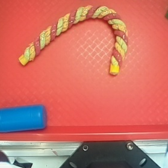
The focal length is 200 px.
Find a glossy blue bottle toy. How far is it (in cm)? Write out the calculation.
Location: (9, 119)
Edges: (4, 108), (6, 132)
Apparent span = √((6 - 4)² + (132 - 108)²) = 24 px
Physical span ≈ 3.2 cm
Depth = focal length · physical span / apparent span = 200 · 3.2 / 24 = 26.7 cm
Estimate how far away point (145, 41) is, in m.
0.296
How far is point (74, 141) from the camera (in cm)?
28.3
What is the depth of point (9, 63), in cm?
28.9
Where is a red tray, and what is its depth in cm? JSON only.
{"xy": [90, 131], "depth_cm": 27.1}
